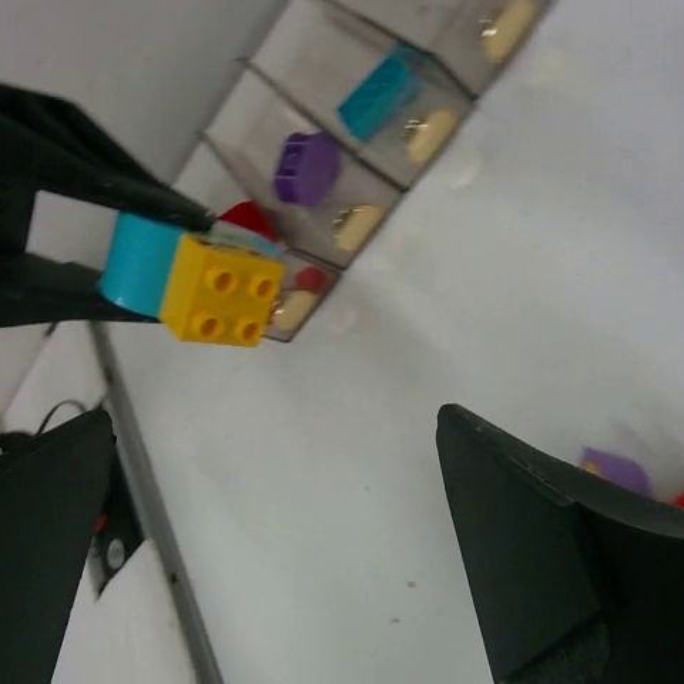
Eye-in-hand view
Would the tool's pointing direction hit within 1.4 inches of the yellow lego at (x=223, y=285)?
yes
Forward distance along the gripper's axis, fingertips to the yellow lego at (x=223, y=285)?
About 5.0 centimeters, forward only.
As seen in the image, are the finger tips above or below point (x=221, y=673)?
The finger tips appear above point (x=221, y=673) in the image.
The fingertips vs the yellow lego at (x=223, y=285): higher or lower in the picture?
In the picture, the fingertips appear lower than the yellow lego at (x=223, y=285).
